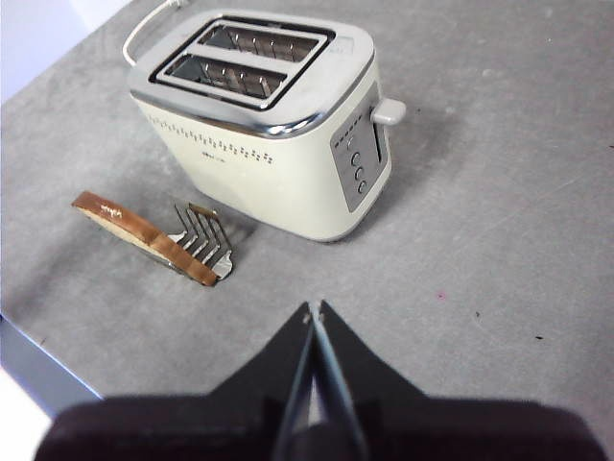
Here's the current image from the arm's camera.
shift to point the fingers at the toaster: left by 1.2in; up by 0.9in
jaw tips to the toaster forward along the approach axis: 9.9in
